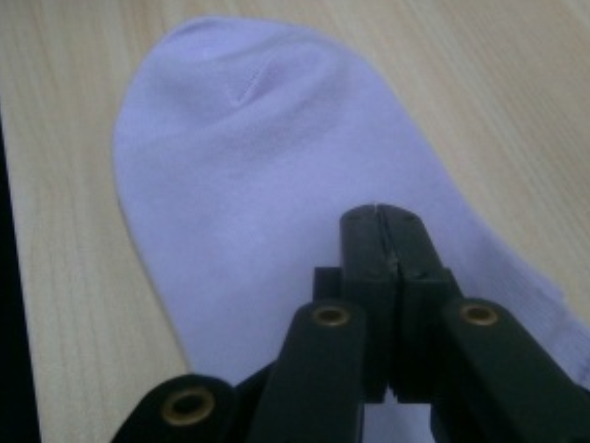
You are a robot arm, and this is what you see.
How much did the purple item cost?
I can't tell its price from the photo.
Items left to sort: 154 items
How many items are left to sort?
154 items.
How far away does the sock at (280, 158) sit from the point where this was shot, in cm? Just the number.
13.1
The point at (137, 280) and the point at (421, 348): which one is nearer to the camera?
point at (421, 348)
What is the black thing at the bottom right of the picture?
It is a black gripper with brass-coloured rings at its joints.
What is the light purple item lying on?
On a light wood-grain surface.
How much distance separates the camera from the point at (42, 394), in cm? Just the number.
11.3
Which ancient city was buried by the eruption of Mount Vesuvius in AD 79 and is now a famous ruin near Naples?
It was Pompeii.
